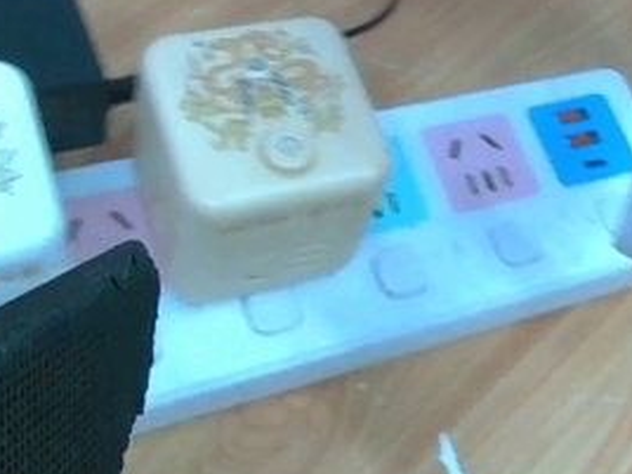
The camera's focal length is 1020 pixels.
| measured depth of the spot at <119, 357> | 13.9 cm |
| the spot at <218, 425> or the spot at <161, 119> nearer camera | The spot at <161, 119> |
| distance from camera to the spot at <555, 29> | 41.7 cm |
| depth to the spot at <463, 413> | 33.7 cm |
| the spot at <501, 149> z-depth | 34.8 cm |
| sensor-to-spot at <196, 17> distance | 38.7 cm |
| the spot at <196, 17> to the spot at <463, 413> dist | 17.6 cm |
